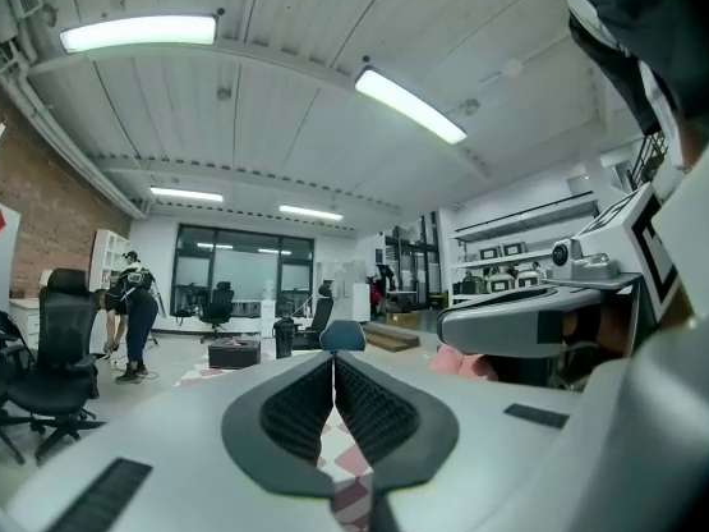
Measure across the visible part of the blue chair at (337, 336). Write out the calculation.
True size ~ 44.8 cm
Edge pixels: (319, 338), (364, 334)
Apparent size = sqrt((364 - 319)**2 + (338 - 334)**2) = 45 px
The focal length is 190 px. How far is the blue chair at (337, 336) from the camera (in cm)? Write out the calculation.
Depth = focal length * true size / apparent size = 190 * 44.8 / 45 = 189.2 cm
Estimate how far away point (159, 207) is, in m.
3.581
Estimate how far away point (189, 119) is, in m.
1.673
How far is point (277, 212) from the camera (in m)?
4.617
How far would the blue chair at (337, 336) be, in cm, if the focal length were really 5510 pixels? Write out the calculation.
Depth = focal length * true size / apparent size = 5510 * 44.8 / 45 = 5485.5 cm
